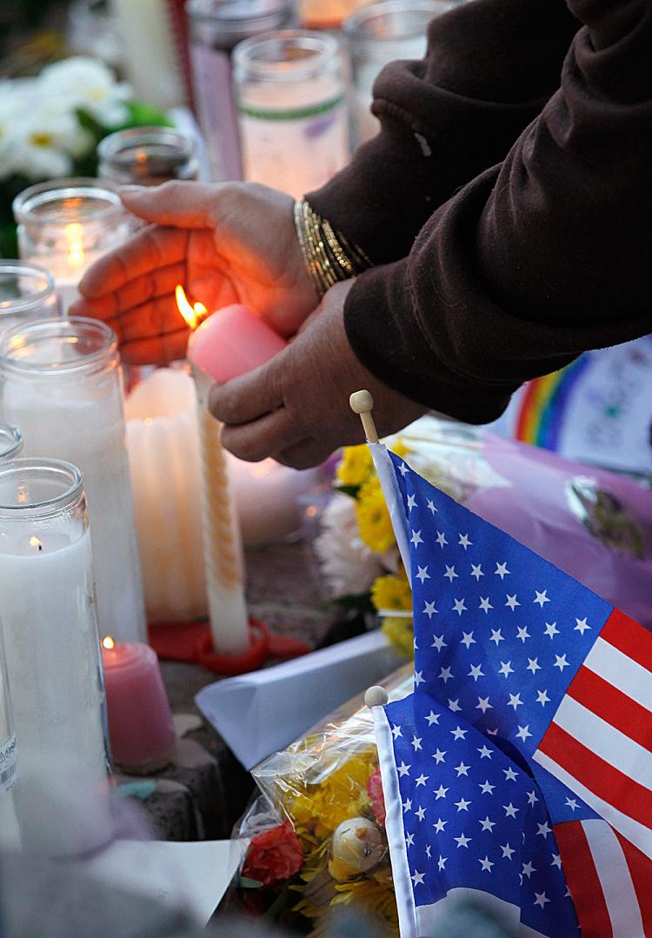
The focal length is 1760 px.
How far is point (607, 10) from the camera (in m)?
0.76
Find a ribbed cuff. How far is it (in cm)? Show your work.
Location: (412, 350)
Edge pixels: (352, 288), (482, 422)
Apparent size = sqrt((482 - 352)**2 + (422 - 288)**2) = 187 px
Physical size ~ 9.6 cm
Distance from the camera = focal length * physical size / apparent size = 1760 * 9.6 / 187 = 90.4 cm
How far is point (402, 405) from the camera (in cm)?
93.2
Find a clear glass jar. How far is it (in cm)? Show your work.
Location: (292, 109)
Edge pixels: (286, 30), (297, 197)
Apparent size = sqrt((297 - 286)**2 + (197 - 30)**2) = 167 px
Physical size ~ 12.9 cm
Distance from the camera = focal length * physical size / apparent size = 1760 * 12.9 / 167 = 136.0 cm
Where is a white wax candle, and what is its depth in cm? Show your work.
Location: (167, 495)
Edge pixels: (159, 369), (176, 621)
Apparent size = sqrt((176 - 159)**2 + (621 - 369)**2) = 253 px
Physical size ~ 15.7 cm
Distance from the camera = focal length * physical size / apparent size = 1760 * 15.7 / 253 = 109.2 cm
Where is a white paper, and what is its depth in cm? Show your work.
Location: (293, 695)
Edge pixels: (216, 728), (392, 650)
Apparent size = sqrt((392 - 216)**2 + (728 - 650)**2) = 193 px
Physical size ~ 11.0 cm
Distance from the camera = focal length * physical size / apparent size = 1760 * 11.0 / 193 = 100.3 cm
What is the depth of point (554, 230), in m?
0.81
